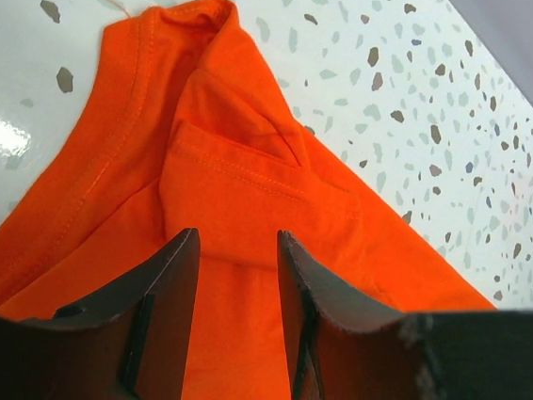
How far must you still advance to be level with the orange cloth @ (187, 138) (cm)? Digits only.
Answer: 7.4
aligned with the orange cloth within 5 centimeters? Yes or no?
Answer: Yes.
